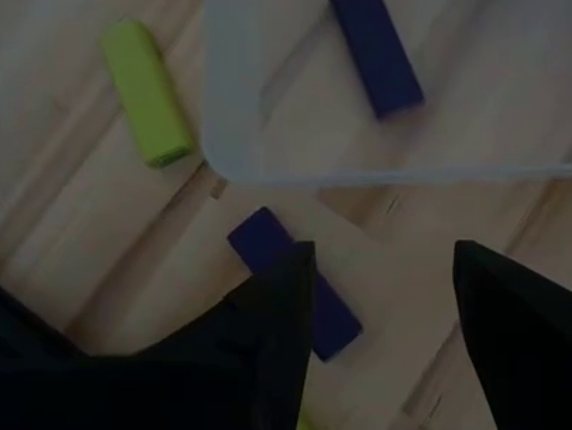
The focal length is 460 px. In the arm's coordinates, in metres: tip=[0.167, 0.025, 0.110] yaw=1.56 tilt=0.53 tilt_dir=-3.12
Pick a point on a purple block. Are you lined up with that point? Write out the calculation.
Purple block: at (375, 41)
Going straight down, the gripper lands at: (368, 267)
Offset right in the picture ≈ 0.004 m
Offset up in the picture ≈ 0.111 m
Picture right, in the arm's axes = (cos(yaw), sin(yaw)) = (cos(1.56), sin(1.56)) = (0.011, 1.000)
Picture up, in the arm's axes = (-sin(yaw), cos(yaw)) = (-1.000, 0.011)
Move = offset right × picture right + offset up × picture up = 0.004 × (0.011, 1.000) + 0.111 × (-1.000, 0.011) = (-0.111, 0.005) m
Target = tip + move = (0.167, 0.025) + (-0.111, 0.005) = (0.056, 0.030) m
Length of the move = √((-0.111)² + 0.005²) = 0.111 m
Lined up (within 0.02 m)? 0.111 ≥ 0.02, so no
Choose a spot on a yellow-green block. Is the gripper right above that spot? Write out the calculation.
Yellow-green block: at (147, 93)
Going straight down, the gripper lands at: (368, 267)
Offset right in the picture ≈ -0.112 m
Offset up in the picture ≈ 0.088 m
Picture right, in the arm's axes = (cos(yaw), sin(yaw)) = (cos(1.56), sin(1.56)) = (0.011, 1.000)
Picture up, in the arm's axes = (-sin(yaw), cos(yaw)) = (-1.000, 0.011)
Move = offset right × picture right + offset up × picture up = -0.112 × (0.011, 1.000) + 0.088 × (-1.000, 0.011) = (-0.089, -0.111) m
Target = tip + move = (0.167, 0.025) + (-0.089, -0.111) = (0.078, -0.086) m
Length of the move = √((-0.089)² + (-0.111)²) = 0.142 m
Lined up (within 0.02 m)? 0.142 ≥ 0.02, so no
